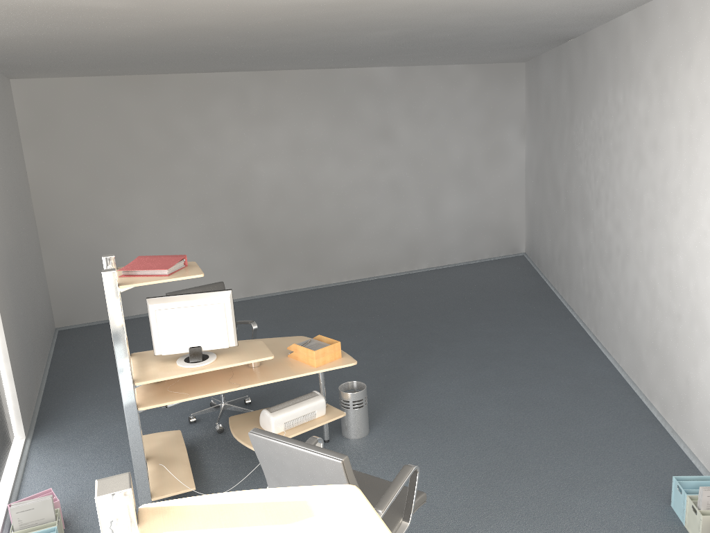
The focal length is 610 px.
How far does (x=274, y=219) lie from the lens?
839 cm

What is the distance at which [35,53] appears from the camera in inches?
198

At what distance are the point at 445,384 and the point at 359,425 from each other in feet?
3.72

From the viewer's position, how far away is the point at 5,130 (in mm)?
6072

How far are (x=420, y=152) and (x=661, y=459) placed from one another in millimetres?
5864

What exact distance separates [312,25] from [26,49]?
89.8 inches

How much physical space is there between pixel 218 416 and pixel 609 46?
4619 mm

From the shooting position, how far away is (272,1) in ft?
11.7

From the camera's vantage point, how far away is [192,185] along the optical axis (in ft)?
25.9

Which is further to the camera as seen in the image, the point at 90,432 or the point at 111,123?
the point at 111,123

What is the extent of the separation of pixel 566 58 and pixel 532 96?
2.04 m

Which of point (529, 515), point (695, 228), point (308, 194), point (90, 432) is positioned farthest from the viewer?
point (308, 194)

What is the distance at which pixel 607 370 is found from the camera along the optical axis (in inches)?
214

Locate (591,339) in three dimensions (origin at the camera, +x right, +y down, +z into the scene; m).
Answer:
(2.38, 0.73, 6.21)

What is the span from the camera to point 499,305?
7.47 metres

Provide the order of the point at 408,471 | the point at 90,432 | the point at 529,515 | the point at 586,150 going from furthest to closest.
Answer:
1. the point at 586,150
2. the point at 90,432
3. the point at 529,515
4. the point at 408,471

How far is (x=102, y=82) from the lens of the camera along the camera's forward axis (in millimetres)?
7296

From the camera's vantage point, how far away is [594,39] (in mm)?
5820

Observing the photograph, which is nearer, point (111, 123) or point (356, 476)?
point (356, 476)

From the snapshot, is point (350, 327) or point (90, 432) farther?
point (350, 327)

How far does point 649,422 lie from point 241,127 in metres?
5.83

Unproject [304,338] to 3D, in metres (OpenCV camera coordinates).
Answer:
(-0.38, 0.54, 4.60)

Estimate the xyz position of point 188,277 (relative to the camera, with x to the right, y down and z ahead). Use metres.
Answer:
(-0.96, 0.07, 3.55)
